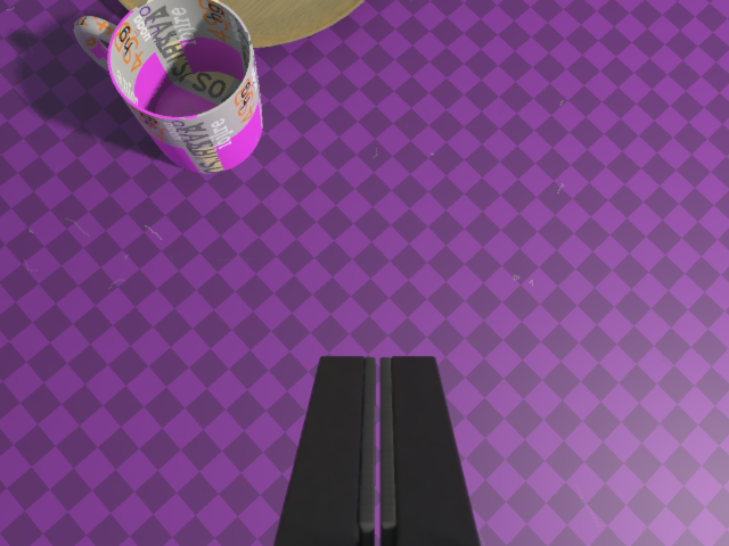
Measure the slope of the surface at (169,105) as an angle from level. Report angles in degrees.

About 0 deg

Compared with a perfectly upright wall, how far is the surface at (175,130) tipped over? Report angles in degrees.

About 1 deg

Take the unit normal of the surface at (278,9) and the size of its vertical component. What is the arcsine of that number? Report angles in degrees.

About 89 deg

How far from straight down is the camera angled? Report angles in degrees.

About 14 deg

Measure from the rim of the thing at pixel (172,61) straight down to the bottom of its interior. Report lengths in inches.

About 2.7 in

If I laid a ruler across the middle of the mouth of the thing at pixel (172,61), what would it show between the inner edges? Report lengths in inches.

About 2.7 in

